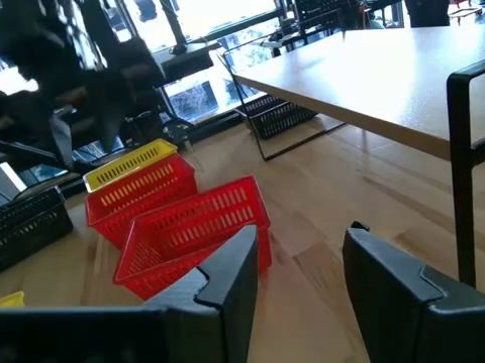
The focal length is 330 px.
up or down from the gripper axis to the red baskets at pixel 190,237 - down
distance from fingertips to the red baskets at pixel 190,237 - 31.6 centimeters
